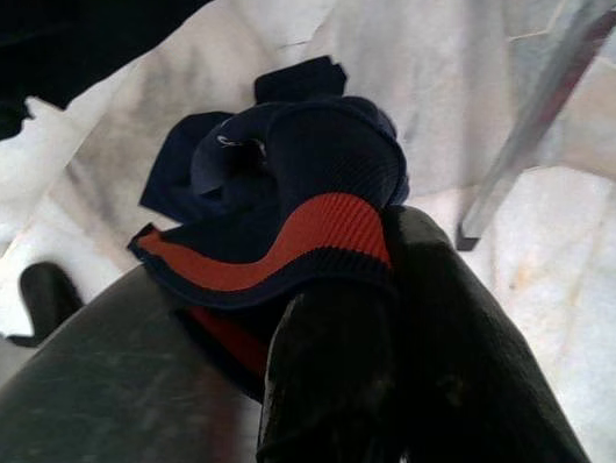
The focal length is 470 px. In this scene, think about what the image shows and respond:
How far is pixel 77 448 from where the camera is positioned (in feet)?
0.346

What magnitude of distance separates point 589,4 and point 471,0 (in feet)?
1.049

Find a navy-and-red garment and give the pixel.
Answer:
[283,194]

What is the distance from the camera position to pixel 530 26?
0.593 m

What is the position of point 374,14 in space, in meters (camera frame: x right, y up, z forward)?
(0.086, 0.279, 0.595)

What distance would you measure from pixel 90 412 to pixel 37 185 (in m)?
0.606

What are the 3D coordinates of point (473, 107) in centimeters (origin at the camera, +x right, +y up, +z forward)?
(21.3, 16.0, 60.3)

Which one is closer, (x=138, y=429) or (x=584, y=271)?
(x=138, y=429)

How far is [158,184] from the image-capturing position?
0.594m

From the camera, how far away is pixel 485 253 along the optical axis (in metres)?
0.626

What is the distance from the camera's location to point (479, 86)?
23.65 inches

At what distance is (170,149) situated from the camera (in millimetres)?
588

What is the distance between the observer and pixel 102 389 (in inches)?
4.48

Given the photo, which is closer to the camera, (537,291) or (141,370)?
(141,370)

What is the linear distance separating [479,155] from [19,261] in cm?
63.0

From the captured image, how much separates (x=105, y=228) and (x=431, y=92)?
46.5cm

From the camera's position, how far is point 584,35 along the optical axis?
12.44 inches
